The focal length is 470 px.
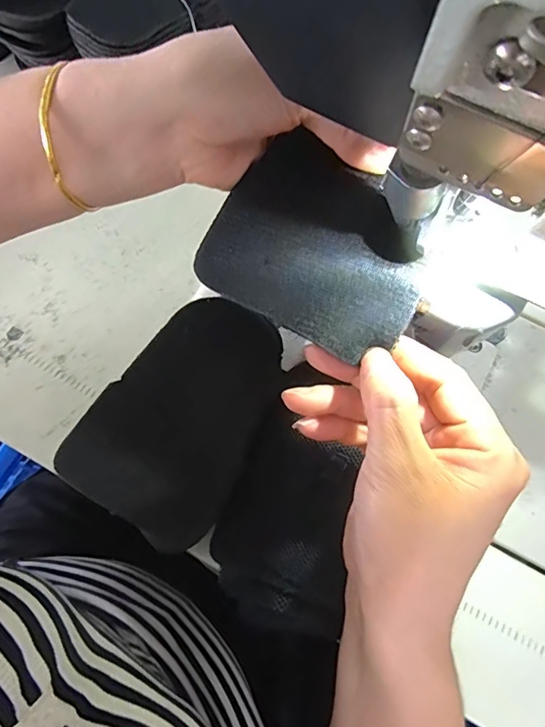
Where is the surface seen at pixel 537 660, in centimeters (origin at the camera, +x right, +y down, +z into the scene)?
(18.9, 21.1, 33.7)

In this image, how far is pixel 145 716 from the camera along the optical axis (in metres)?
0.215

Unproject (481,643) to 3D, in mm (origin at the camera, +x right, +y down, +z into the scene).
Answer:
(151, 202, 342)

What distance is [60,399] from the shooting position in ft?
1.221

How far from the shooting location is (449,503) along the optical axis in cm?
17.8

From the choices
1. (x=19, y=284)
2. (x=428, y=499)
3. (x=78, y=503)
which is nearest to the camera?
(x=428, y=499)

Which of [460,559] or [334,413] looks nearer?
[460,559]

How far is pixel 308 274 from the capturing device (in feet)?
0.704

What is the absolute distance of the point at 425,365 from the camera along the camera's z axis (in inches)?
8.19

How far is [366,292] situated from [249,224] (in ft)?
0.207

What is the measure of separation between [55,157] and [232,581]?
245mm

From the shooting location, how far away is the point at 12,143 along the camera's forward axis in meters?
0.196

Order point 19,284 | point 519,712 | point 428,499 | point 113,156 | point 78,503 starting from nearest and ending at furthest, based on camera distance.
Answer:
point 428,499 → point 113,156 → point 519,712 → point 19,284 → point 78,503

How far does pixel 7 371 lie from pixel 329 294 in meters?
0.293

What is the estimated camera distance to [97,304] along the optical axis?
15.85 inches

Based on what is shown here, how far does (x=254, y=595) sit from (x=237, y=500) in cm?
5.5

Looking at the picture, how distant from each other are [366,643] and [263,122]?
213 mm

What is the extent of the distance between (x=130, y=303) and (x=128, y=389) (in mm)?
123

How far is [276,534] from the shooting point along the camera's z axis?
29.1 cm

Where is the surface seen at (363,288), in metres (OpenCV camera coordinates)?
(0.041, -0.033, 0.210)

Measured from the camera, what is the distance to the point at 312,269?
21.5 centimetres

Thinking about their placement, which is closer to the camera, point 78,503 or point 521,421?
point 521,421

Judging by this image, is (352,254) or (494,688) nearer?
(352,254)
